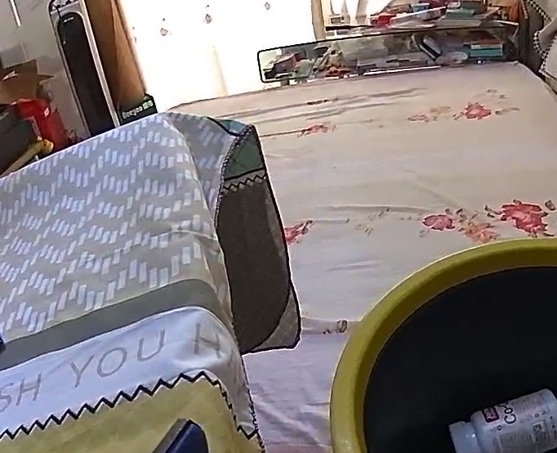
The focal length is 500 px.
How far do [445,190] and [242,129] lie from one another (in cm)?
90.1

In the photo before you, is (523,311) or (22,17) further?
(22,17)

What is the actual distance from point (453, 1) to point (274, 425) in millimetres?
2301

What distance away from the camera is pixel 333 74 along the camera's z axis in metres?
2.397

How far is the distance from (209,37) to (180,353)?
106.93 inches

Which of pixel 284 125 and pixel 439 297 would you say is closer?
pixel 439 297

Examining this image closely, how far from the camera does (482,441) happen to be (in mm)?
306

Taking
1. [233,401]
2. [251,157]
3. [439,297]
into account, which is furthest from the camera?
[251,157]

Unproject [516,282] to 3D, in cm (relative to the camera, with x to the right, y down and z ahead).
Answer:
(14.9, 3.4, 28.9)

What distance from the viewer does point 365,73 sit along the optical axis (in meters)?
2.309

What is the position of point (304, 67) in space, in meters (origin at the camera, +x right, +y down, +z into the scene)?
(0.102, -0.794, 2.431)

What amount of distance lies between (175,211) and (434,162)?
3.987 ft

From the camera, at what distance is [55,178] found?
421 mm

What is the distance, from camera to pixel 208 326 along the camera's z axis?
242 mm

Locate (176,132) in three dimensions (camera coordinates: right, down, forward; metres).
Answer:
(-0.091, -0.082, 0.431)

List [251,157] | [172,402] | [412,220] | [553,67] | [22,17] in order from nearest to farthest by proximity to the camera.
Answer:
[172,402] < [251,157] < [412,220] < [553,67] < [22,17]

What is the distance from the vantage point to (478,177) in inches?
50.84

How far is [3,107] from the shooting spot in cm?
202.5

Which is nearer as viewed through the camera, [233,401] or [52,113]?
[233,401]

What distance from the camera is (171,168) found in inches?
14.88

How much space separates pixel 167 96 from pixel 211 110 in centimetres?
61.5

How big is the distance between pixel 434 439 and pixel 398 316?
0.119 m

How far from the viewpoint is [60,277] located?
12.00 inches
